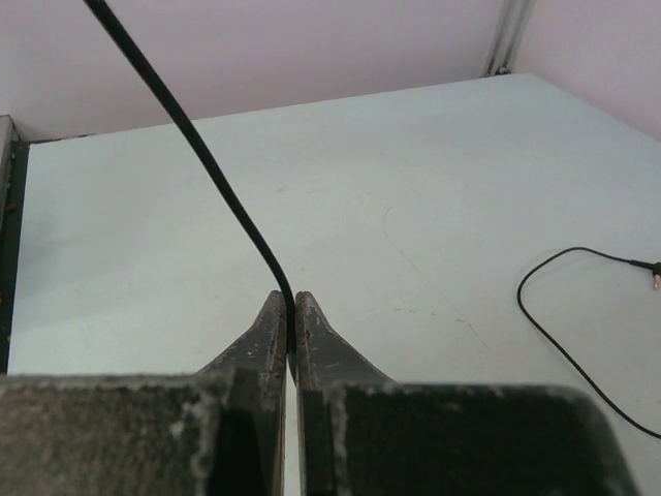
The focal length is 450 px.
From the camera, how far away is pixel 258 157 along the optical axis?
0.478 meters

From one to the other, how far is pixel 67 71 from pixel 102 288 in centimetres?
33.1

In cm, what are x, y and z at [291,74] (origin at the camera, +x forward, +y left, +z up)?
(62.7, 5.6, 24.5)

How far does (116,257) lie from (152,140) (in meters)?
0.191

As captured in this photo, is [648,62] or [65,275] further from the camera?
[648,62]

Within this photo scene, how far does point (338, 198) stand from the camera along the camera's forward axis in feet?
1.425

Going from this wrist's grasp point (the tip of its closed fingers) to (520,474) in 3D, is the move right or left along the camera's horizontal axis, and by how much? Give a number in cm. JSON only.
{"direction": "right", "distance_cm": 2.6}

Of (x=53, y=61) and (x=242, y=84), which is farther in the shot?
(x=242, y=84)

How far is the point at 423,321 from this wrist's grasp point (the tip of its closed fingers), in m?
0.203

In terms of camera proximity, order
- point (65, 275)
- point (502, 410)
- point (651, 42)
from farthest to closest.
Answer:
1. point (651, 42)
2. point (65, 275)
3. point (502, 410)

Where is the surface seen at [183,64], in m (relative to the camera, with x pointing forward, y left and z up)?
(0.555, 0.189, 0.235)

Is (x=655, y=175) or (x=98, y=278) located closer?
(x=98, y=278)

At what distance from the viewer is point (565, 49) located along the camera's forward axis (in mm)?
653

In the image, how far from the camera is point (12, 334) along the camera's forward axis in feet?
0.952

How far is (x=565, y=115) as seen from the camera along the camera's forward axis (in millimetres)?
601

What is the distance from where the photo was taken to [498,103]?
24.23 inches

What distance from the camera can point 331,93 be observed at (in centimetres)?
67.2

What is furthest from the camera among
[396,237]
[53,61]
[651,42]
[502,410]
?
[651,42]

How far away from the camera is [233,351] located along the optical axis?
9.4 cm

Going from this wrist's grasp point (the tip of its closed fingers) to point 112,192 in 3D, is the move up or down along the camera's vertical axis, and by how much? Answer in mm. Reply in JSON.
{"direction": "up", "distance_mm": 72}

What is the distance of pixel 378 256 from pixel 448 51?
482 millimetres

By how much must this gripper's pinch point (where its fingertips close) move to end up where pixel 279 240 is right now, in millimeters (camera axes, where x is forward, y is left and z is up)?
(235, 31, 25)

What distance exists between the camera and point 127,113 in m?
0.562

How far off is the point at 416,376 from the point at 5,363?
27.5 cm

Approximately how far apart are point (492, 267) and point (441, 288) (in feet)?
0.180

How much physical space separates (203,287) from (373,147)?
268 millimetres

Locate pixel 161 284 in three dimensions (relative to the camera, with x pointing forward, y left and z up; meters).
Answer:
(0.335, 0.131, -0.028)
